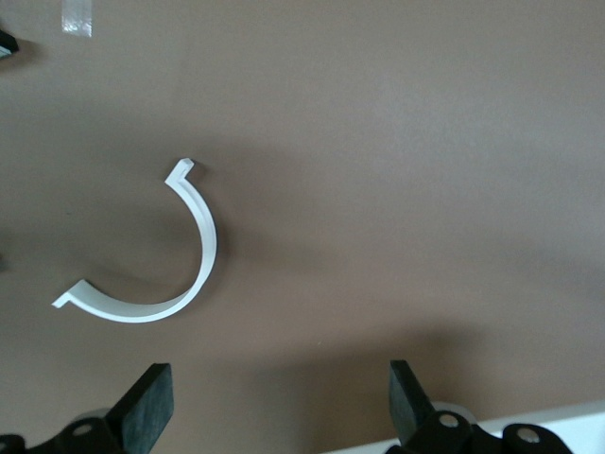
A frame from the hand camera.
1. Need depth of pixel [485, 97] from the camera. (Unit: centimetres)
Somewhere near 32.8 cm.
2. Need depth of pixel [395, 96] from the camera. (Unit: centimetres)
Somewhere near 32.7 cm.
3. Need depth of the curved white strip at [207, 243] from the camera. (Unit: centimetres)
Somewhere near 33.9 cm.
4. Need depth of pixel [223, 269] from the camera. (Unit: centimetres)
Somewhere near 36.6 cm.
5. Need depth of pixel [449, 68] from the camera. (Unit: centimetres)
Somewhere near 32.1 cm.
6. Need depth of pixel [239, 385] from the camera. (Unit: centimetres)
Somewhere near 40.2 cm.
